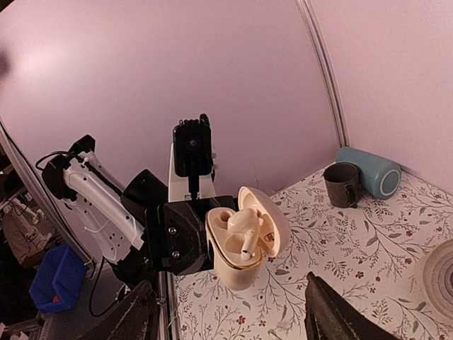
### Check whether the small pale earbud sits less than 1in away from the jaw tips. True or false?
false

